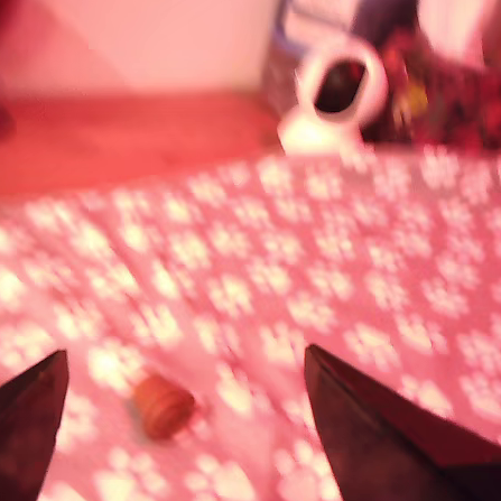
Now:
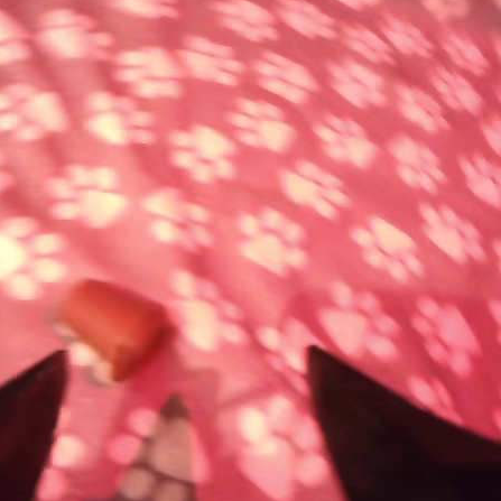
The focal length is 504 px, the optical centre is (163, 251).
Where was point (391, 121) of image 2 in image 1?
[363, 267]
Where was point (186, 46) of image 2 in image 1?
[213, 237]
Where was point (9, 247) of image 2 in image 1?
[104, 356]
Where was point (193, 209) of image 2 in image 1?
[224, 326]
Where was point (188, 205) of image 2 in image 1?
[221, 325]
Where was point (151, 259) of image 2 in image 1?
[200, 360]
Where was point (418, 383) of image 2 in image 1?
hidden
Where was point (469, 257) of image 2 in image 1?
[436, 350]
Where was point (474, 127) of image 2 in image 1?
[429, 265]
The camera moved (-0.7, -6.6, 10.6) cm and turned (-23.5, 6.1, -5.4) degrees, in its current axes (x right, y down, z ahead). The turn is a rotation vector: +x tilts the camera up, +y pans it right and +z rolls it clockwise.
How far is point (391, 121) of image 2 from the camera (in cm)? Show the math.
Same point in image 1: (363, 267)
Lens distortion: small
Corrected for the turn = (363, 267) rotated by (23.5, -6.1, 5.4) degrees = (321, 72)
Disparity in x = 321 − 391 = -70 px
Pixels from centre = 321 − 163 = 158 px
Depth = (focal length × move right − pixels from centre × move ahead) / disparity = (504 × (-0.7) − 158 × 10.6) / (-70) = (-352.8 − 1674.8) / (-70) = -2027.6 / (-70) = 29.0 cm
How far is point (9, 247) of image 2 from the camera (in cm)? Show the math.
Same point in image 1: (104, 356)
Lens distortion: small
Corrected for the turn = (104, 356) rotated by (23.5, -6.1, 5.4) degrees = (48, 138)
Disparity in y = 138 − 247 = -109 px
Pixels from centre = 138 − 251 = -113 px
Depth = (focal length × move down − pixels from centre × move ahead) / disparity = (504 × (-6.6) − (-113) × 10.6) / (-109) = (-3326.4 − (-1197.8)) / (-109) = -2128.6 / (-109) = 19.5 cm
